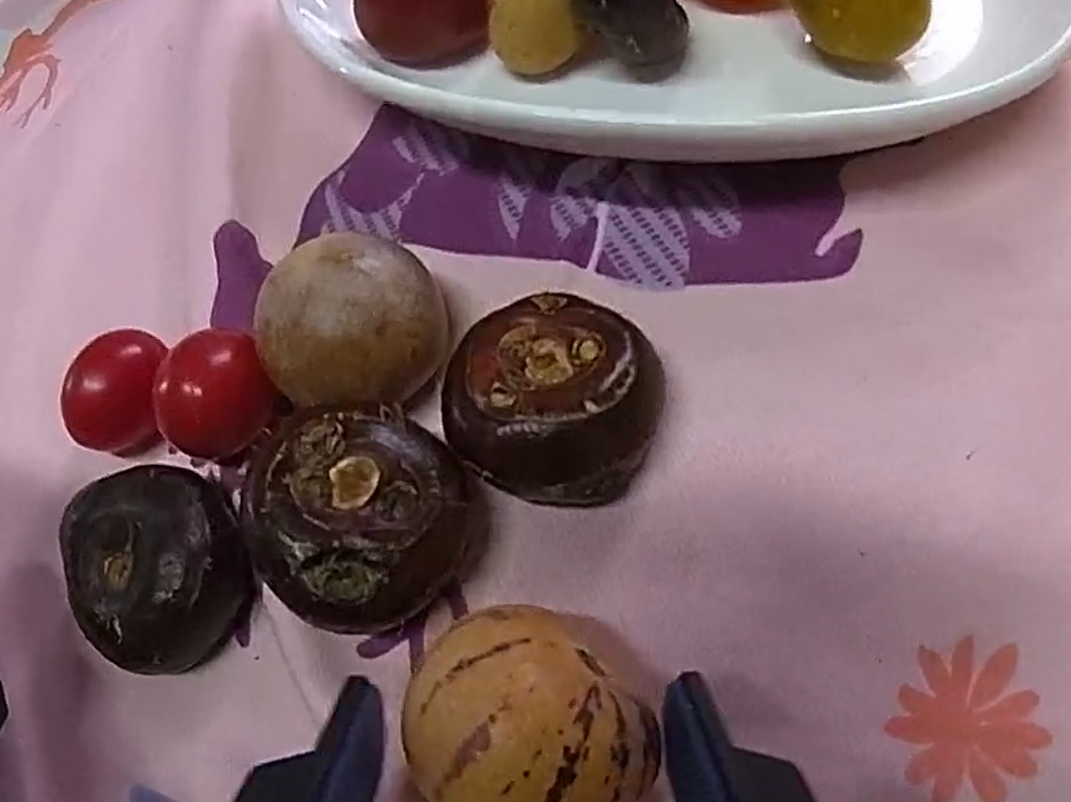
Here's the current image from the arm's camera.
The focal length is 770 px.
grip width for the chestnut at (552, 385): 4 centimetres
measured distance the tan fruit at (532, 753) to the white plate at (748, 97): 17 centimetres
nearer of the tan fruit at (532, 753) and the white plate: the tan fruit
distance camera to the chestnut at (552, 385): 14 centimetres
